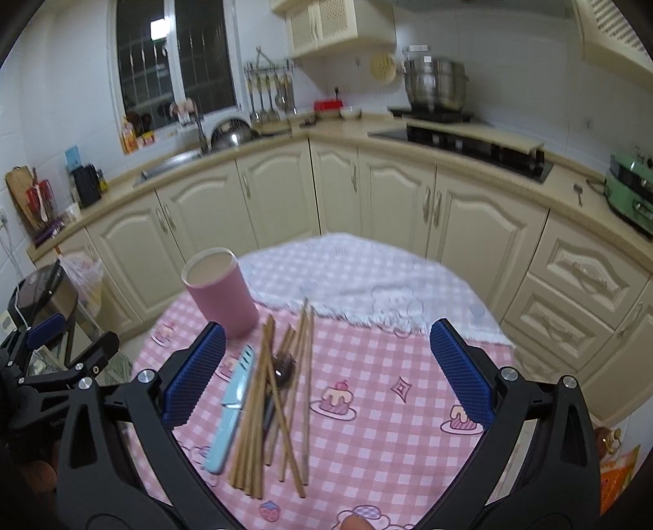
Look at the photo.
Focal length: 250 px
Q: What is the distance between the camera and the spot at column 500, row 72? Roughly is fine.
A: 753 millimeters
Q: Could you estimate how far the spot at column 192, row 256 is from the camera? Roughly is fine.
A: 1210 millimeters
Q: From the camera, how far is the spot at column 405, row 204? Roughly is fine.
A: 957 millimeters
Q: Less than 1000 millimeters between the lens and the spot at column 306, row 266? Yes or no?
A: yes
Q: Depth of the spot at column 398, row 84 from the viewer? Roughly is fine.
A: 1263 millimeters
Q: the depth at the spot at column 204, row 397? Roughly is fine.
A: 259 millimeters
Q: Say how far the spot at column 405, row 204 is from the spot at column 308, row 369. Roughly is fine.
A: 812 millimeters
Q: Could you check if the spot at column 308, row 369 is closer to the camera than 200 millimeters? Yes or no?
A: no
